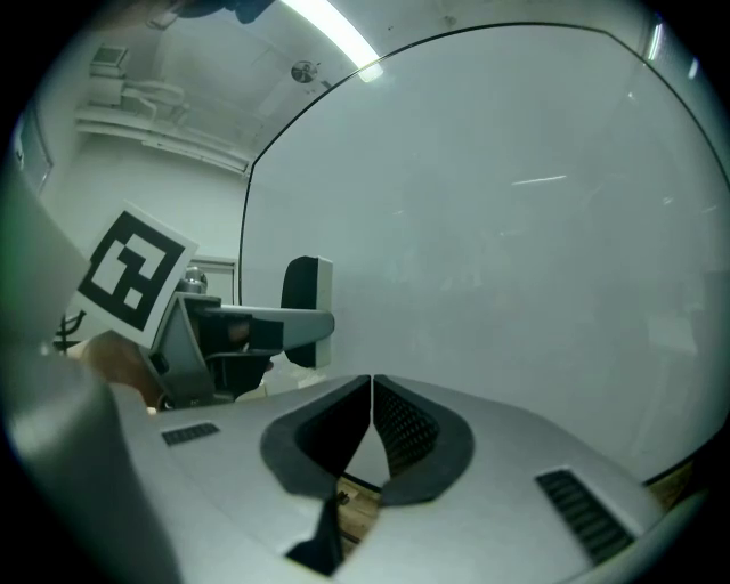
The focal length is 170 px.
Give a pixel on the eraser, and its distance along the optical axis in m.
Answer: (306, 303), 0.163 m
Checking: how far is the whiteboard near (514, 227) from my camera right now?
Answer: 0.125 m
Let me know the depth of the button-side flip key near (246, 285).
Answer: no button-side flip key visible
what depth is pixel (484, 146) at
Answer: 0.133 m
